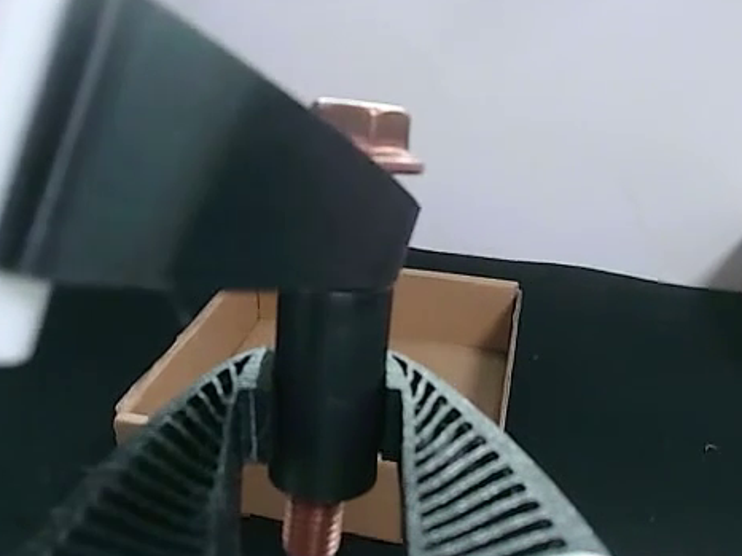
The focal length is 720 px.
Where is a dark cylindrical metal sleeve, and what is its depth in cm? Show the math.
Pixel: (331, 333)
Edges: (274, 390), (383, 397)
Span in pixels = √((383 − 274)² + (397 − 390)²) = 109 px
True span ≈ 1.8 cm
Distance from the camera = focal length × true span ÷ span in pixels = 720 × 1.8 ÷ 109 = 11.9 cm
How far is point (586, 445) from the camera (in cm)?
34.0
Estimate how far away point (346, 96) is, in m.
0.495
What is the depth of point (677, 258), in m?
0.473
